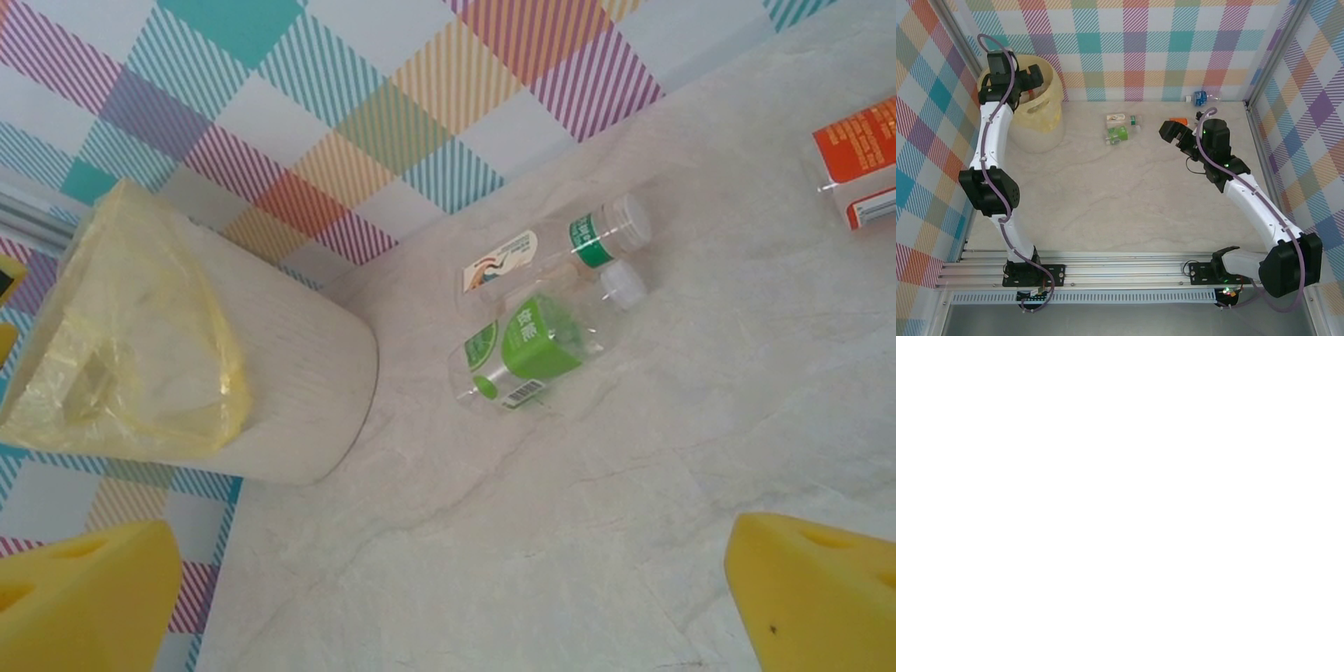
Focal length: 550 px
Q1. which direction should the robot hand go, and how much, to face the orange-labelled bottle at column 857, row 159 straight on
[m]
A1. 0.20 meters to the right, then 0.03 meters up

Q2. tool tip to the bin at column 156, row 357, distance please
[m]
A2. 0.42 meters

Q3. Ignoring left-right and up-down, how far ahead of the fingers along the gripper's pointing direction is the orange-labelled bottle at column 857, row 159? [m]
A3. 0.22 meters

